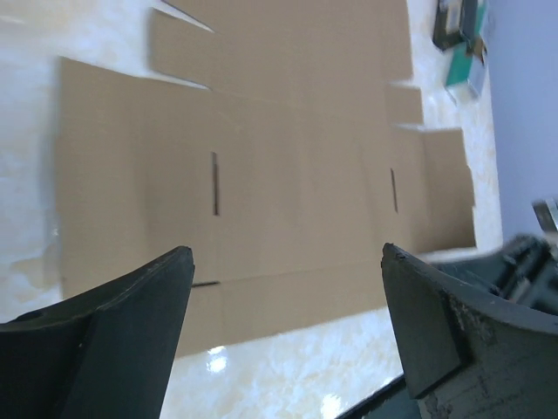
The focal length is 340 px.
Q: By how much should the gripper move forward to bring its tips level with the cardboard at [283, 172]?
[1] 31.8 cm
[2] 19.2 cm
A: 2
